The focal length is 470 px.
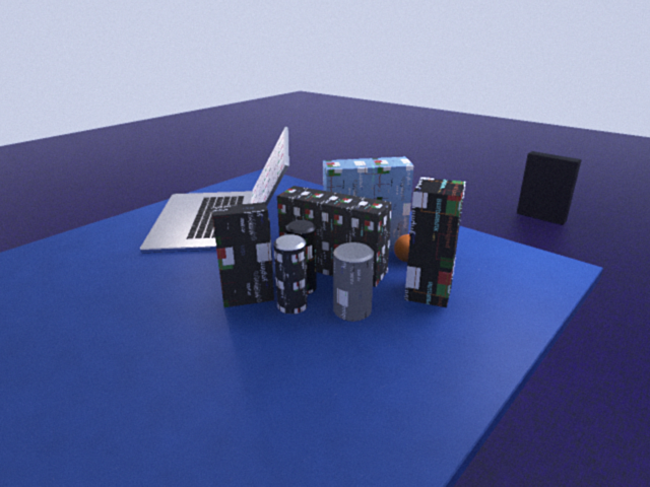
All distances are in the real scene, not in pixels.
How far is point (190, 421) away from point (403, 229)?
588 mm

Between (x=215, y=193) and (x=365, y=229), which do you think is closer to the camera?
(x=365, y=229)

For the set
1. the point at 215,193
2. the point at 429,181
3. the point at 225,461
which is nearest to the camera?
the point at 225,461

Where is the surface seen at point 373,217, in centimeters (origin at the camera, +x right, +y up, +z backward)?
(8.6, 4.6, -83.8)

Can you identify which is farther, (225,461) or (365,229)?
(365,229)

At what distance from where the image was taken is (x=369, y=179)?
0.95 meters

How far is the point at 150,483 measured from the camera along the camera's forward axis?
1.739 feet

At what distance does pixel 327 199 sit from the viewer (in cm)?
89.6

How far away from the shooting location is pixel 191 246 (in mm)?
1035

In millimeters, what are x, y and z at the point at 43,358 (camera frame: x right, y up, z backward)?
(-438, -179, -721)

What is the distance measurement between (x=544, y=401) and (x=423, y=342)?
0.95 m

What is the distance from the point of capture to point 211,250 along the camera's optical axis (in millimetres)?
1040

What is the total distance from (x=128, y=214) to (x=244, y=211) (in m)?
0.60

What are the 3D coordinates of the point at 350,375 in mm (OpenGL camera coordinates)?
(38, -193, -684)

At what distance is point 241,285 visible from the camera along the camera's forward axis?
0.83 meters

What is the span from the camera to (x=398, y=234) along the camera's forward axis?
101.1cm

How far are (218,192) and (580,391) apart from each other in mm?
1294

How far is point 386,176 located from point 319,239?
0.623 feet

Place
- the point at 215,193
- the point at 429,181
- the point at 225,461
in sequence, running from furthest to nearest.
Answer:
the point at 215,193 > the point at 429,181 > the point at 225,461

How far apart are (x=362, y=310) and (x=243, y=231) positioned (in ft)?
0.79

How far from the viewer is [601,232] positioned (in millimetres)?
2539

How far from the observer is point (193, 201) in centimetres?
127.5
